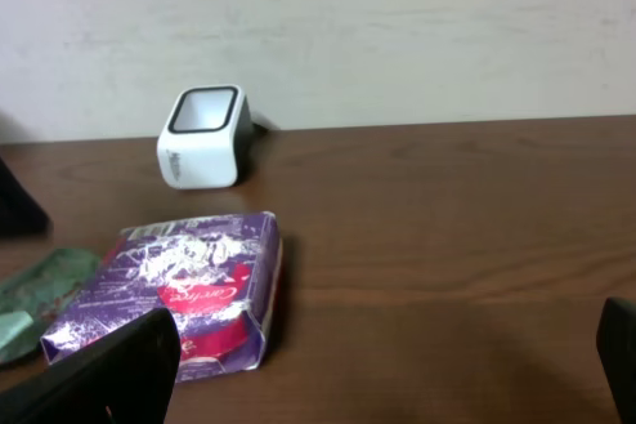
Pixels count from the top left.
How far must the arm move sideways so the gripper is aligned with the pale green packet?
24.7 centimetres left
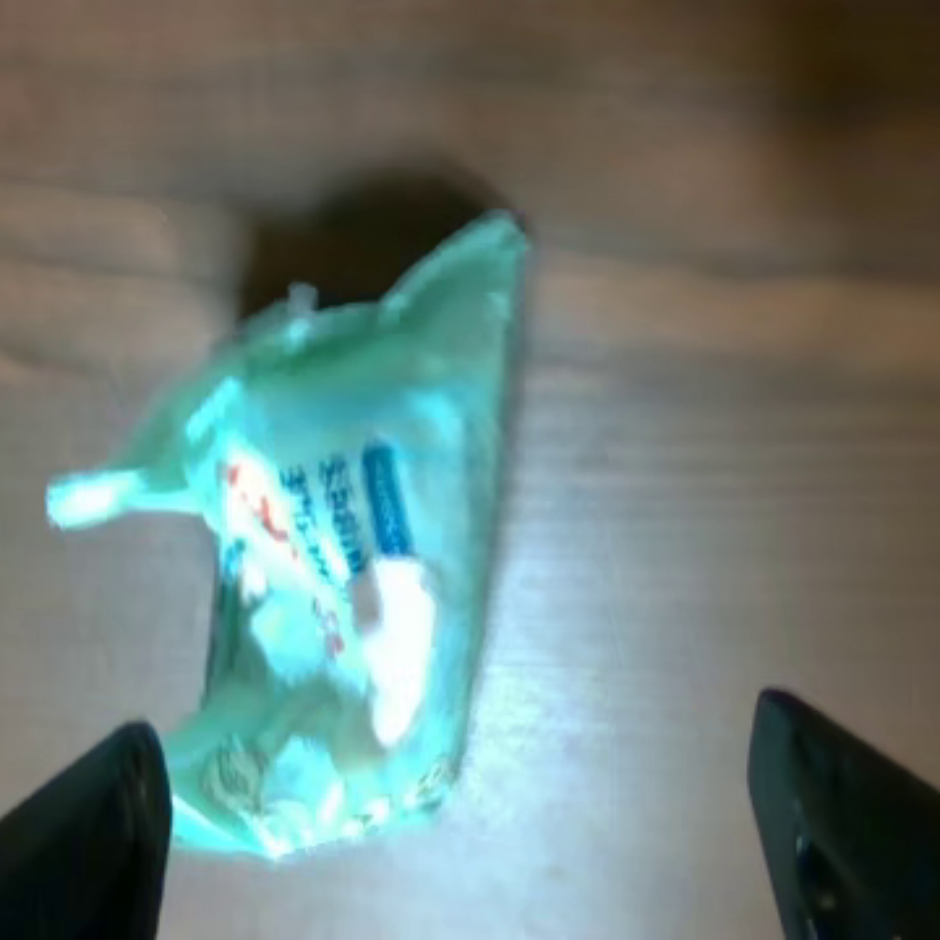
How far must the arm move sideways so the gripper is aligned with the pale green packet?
1.7 centimetres left
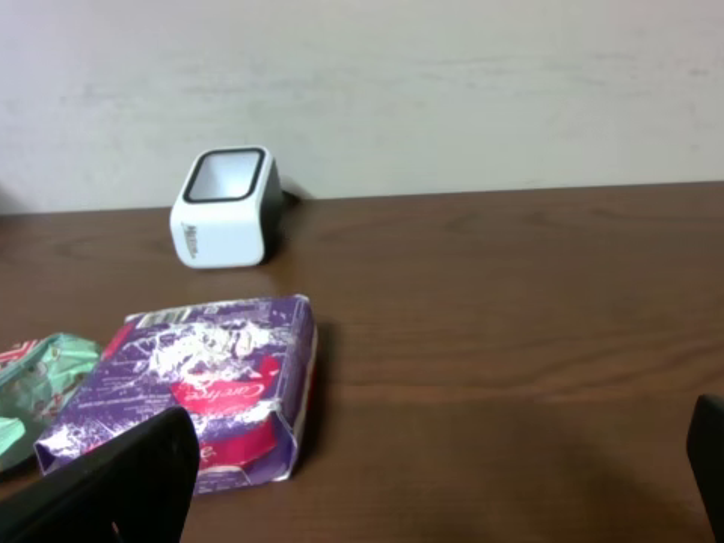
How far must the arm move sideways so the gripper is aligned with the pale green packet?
24.8 centimetres left
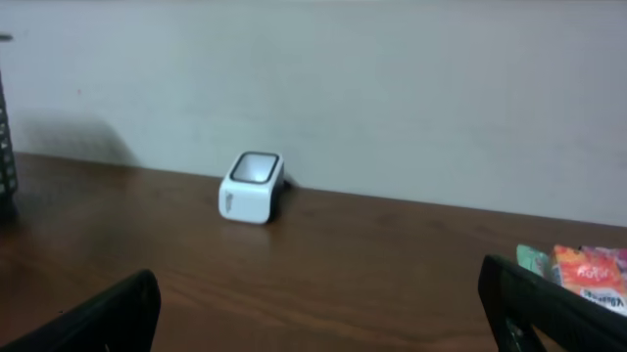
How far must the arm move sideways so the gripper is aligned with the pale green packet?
28.1 centimetres right
